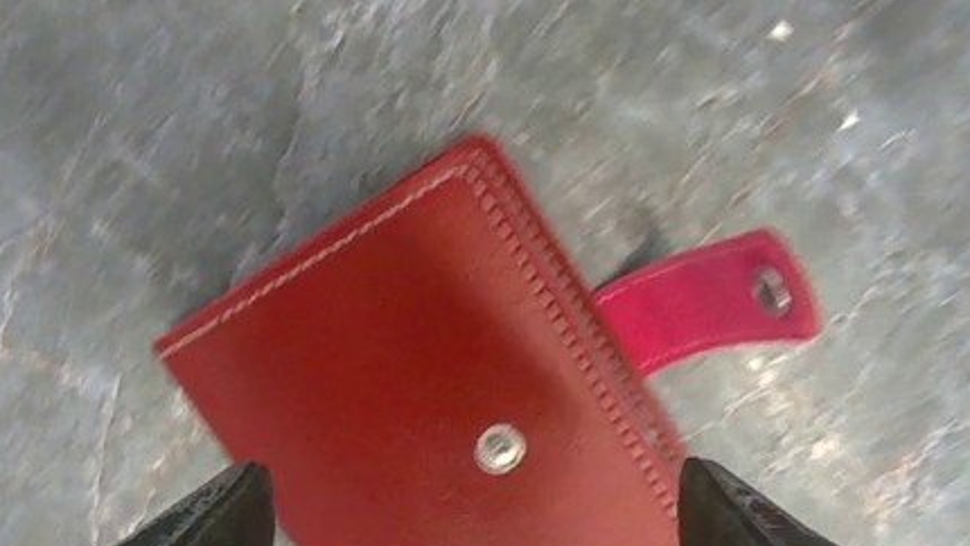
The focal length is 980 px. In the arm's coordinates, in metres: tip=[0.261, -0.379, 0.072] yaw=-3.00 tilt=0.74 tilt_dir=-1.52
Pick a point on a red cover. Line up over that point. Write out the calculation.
Red cover: pixel (411, 337)
Going straight down, the gripper lands at: (457, 433)
Offset right in the picture ~ -0.008 m
Offset up in the picture ~ 0.019 m
Picture right, in the arm's axes = (cos(yaw), sin(yaw)) = (cos(-3.00), sin(-3.00)) = (-0.990, -0.141)
Picture up, in the arm's axes = (-sin(yaw), cos(yaw)) = (0.141, -0.990)
Move = offset right * picture right + offset up * picture up = -0.008 * (-0.990, -0.141) + 0.019 * (0.141, -0.990) = (0.011, -0.018) m
New position = tip + move = (0.261, -0.379) + (0.011, -0.018) = (0.272, -0.397) m
Length of the move = sqrt(0.011**2 + (-0.018)**2) = 0.021 m
Lined up already (within 0.02 m)? 0.021 >= 0.02, so no
